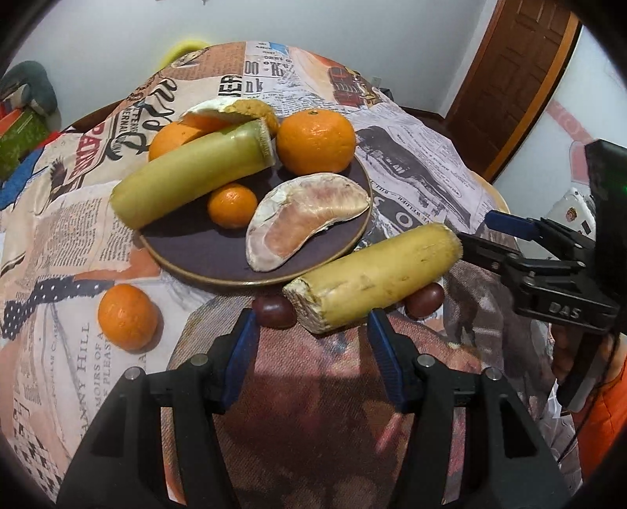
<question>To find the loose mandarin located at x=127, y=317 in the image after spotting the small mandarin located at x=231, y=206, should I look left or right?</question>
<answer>left</answer>
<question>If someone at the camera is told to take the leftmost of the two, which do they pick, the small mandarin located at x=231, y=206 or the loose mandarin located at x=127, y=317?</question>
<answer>the loose mandarin</answer>
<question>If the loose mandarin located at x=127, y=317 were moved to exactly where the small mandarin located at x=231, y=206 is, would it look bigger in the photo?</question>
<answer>no</answer>
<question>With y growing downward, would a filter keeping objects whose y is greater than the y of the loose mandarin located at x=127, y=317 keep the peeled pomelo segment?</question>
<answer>no</answer>
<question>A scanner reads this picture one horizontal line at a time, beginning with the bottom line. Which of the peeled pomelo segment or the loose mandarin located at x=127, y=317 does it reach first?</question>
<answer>the loose mandarin</answer>
